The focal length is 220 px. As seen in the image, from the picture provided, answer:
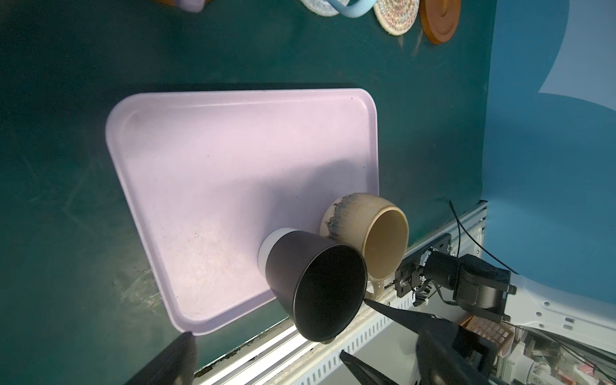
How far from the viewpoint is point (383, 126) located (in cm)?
36.0

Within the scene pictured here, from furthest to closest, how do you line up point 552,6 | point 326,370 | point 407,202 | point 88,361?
point 552,6
point 407,202
point 326,370
point 88,361

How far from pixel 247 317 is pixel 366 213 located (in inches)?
7.36

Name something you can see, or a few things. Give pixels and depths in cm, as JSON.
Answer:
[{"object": "black cup", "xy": [300, 267], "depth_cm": 19.7}]

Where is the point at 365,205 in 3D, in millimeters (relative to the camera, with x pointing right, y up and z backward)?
(66, -16, -260)

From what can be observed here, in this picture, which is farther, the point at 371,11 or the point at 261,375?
the point at 371,11

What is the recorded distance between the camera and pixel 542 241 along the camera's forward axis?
546 mm

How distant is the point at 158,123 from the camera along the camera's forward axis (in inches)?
7.71

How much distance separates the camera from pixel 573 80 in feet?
1.50

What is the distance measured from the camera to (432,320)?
22.1cm

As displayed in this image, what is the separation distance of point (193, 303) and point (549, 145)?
73.0cm

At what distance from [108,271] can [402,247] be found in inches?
12.12

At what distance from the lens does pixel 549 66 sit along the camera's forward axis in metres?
0.47

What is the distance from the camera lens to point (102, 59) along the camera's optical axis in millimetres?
175

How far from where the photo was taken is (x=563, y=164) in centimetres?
49.1

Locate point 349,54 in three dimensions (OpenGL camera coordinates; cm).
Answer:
(5.5, 16.7, -30.5)

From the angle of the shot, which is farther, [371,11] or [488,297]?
[488,297]

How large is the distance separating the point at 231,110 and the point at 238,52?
0.05m
